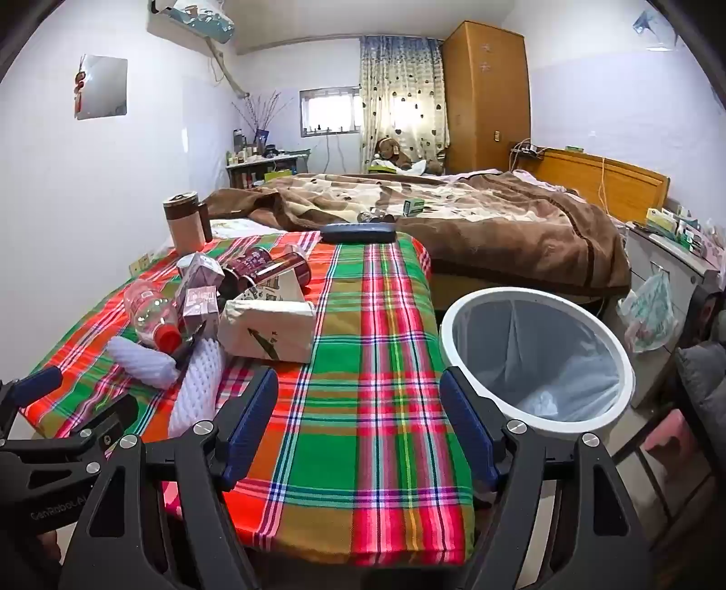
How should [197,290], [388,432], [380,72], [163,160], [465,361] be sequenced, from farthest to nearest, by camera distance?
[380,72] → [163,160] → [465,361] → [197,290] → [388,432]

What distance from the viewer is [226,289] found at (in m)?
0.348

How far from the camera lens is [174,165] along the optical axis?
1.478 meters

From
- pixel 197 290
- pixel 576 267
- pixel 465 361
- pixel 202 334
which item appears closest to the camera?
pixel 202 334

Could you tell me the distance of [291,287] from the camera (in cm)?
30.2

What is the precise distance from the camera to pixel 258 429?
86 mm

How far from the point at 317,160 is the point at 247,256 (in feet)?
8.727

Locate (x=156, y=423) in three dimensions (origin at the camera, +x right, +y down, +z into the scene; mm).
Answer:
(-170, 105, 176)

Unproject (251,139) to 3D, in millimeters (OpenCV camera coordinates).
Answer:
(-1094, -1689, 2428)

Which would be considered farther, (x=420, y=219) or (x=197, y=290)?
(x=420, y=219)

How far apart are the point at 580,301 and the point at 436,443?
0.945 meters

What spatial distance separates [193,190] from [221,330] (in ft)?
6.784

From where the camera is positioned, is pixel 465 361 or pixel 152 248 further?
pixel 152 248

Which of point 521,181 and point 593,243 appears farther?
point 521,181

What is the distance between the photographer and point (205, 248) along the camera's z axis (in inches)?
22.47

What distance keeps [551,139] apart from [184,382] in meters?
2.375

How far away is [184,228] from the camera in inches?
20.29

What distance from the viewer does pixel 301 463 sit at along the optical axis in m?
0.161

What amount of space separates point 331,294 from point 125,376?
27.4cm

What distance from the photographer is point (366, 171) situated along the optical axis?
2575mm

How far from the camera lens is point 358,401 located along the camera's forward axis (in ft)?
0.686

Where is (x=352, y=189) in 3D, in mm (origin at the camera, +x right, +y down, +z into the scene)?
(-15, -570, 1365)

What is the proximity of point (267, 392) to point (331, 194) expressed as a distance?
1200 mm
